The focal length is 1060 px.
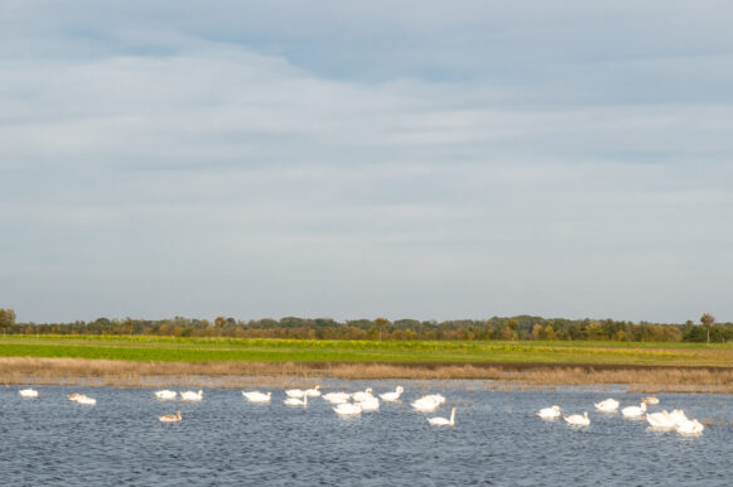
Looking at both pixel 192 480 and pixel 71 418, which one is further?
pixel 71 418

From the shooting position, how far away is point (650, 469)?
2857cm

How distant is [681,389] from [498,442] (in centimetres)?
2959

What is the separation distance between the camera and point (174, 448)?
1302 inches

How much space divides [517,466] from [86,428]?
17.6 m

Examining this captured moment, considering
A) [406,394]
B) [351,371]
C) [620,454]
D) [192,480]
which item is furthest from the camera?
[351,371]

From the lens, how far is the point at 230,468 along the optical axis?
28.5 meters

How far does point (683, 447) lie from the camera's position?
111 feet

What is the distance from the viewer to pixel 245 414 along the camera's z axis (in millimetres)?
45152

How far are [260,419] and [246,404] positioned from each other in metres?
7.46

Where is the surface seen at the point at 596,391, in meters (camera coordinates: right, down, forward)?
(13.29, 8.58, 60.64)

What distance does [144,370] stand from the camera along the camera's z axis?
72.4 m

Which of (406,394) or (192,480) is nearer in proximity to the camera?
(192,480)

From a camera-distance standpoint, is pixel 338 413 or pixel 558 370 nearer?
pixel 338 413

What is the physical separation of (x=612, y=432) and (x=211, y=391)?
2583cm

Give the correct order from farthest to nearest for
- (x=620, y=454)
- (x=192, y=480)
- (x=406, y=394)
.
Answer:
1. (x=406, y=394)
2. (x=620, y=454)
3. (x=192, y=480)

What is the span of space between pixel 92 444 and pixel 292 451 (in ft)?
21.9

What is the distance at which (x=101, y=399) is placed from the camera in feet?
175

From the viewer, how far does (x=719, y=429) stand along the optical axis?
132 feet

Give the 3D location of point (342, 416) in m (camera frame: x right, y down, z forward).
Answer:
(-1.01, 7.31, 44.38)

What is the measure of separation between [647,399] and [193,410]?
67.5 feet

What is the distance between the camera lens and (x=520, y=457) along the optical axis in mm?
31188

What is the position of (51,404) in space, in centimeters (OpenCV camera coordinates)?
(-1477, 757, 4991)
